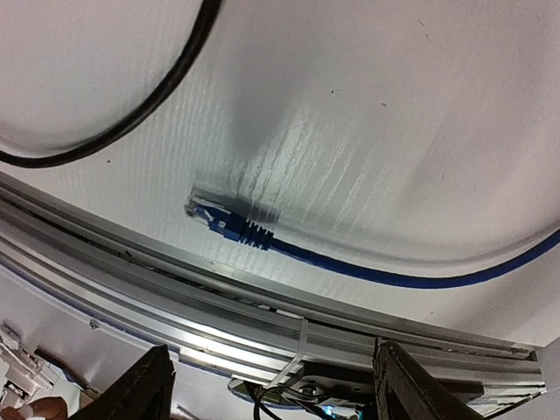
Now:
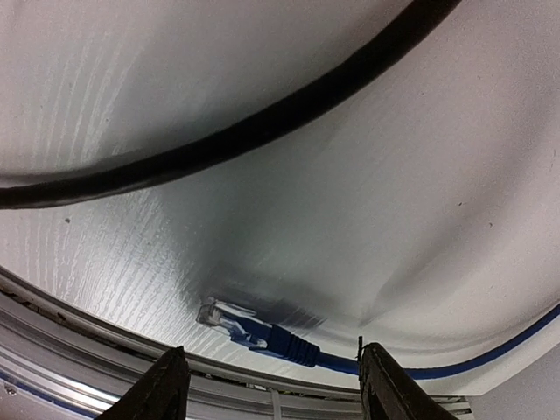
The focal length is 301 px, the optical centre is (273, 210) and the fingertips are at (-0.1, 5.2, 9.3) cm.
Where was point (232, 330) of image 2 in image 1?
[206, 218]
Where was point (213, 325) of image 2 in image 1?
[193, 216]
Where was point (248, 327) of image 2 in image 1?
[213, 213]
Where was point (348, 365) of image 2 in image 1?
[310, 256]
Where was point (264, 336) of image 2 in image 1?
[224, 219]
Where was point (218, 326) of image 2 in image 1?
[197, 217]
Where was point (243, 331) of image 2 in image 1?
[210, 217]
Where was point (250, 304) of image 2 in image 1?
[220, 200]
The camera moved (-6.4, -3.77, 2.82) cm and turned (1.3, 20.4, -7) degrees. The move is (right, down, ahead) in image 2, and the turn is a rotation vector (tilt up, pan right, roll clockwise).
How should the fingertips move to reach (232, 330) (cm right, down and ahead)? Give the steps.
In image 1: (206, 218)
Lens distortion: small
With the camera's turn undone = (206, 218) rotated by (-1.3, -20.4, 7) degrees = (77, 210)
Shift in x = 77 - 232 = -155 px
Pixels from centre = 77 - 273 = -196 px
Depth = (focal length · move right - pixels from centre · move ahead) / shift = (301 · (-6.4) - (-196) · 2.82) / (-155) = (-1926.4 - (-552.72)) / (-155) = -1373.68 / (-155) = 8.9 cm
Right of the camera ≈ -1.3 cm
Down from the camera ≈ 3.8 cm
From the fingertips = (right, down, depth) - fingertips = (-1.3, 3.8, 8.9) - (-0.1, 5.2, 9.3) = (-1.2, -1.4, -0.4) cm
Between the fingers? maybe
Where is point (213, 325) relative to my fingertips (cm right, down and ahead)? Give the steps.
In image 1: (193, 216)
Lens distortion: small
With the camera's turn undone = (193, 216) rotated by (-1.3, -20.4, 7) degrees = (60, 206)
Shift in x = 60 - 213 = -153 px
Pixels from centre = 60 - 273 = -213 px
Depth = (focal length · move right - pixels from centre · move ahead) / shift = (301 · (-6.4) - (-213) · 2.82) / (-153) = (-1926.4 - (-600.66)) / (-153) = -1325.74 / (-153) = 8.7 cm
Right of the camera ≈ -1.8 cm
Down from the camera ≈ 3.5 cm
From the fingertips = (right, down, depth) - fingertips = (-1.8, 3.5, 8.7) - (-0.1, 5.2, 9.3) = (-1.7, -1.7, -0.6) cm
Between the fingers? maybe
